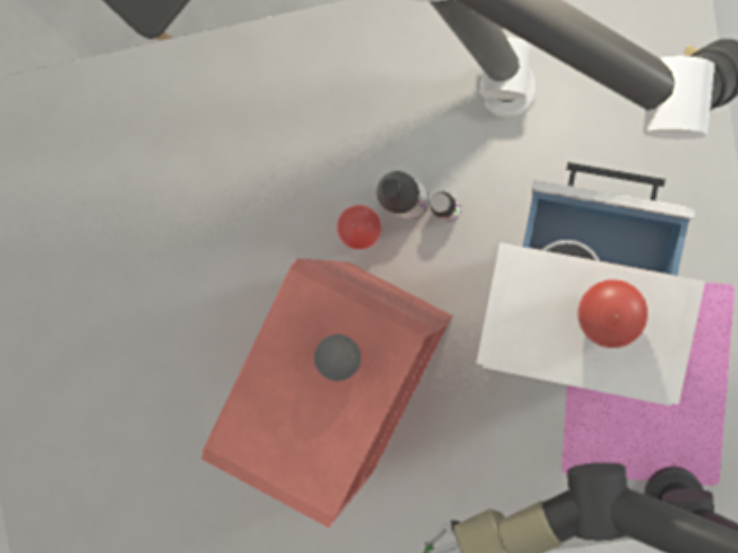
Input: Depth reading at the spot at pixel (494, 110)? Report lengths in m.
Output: 1.45 m or so.
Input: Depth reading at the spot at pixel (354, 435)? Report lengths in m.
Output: 1.19 m or so.
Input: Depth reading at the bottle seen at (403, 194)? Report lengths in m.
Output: 1.33 m or so.
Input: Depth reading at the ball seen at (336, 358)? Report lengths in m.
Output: 1.13 m or so.
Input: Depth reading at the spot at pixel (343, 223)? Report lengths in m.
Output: 1.46 m or so.
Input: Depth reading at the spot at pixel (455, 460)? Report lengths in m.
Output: 1.49 m or so.
